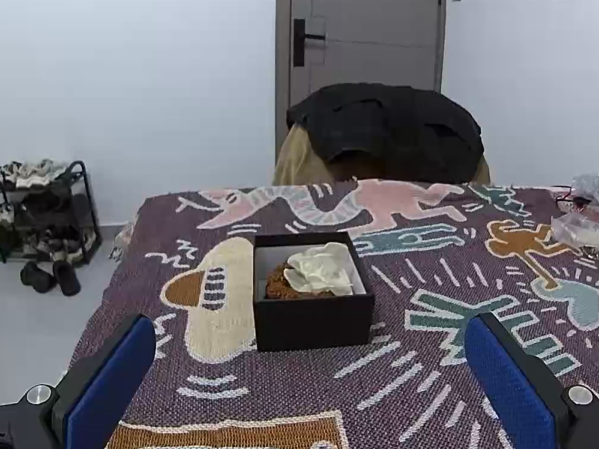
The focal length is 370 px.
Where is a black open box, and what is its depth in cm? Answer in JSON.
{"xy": [313, 319], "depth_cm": 30.5}
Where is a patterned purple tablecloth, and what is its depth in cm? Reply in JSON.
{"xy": [425, 383], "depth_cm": 28.0}
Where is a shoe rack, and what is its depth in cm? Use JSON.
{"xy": [33, 210], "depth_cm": 151.4}
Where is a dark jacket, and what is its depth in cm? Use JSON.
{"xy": [390, 133], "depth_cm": 84.9}
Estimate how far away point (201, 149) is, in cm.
178.8
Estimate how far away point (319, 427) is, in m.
0.242
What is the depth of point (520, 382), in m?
0.074
